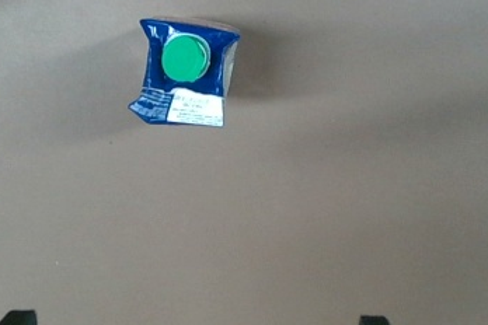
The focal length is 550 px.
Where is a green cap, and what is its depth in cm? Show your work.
Pixel: (187, 51)
Endpoints: (161, 58), (209, 58)
Apparent span = 209 - 161 = 48 px
Real span ≈ 3.2 cm
Depth = focal length · real span / apparent span = 550 · 3.2 / 48 = 36.7 cm
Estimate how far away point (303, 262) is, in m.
0.617
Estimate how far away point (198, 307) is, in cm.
62.6
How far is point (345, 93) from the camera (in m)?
0.577
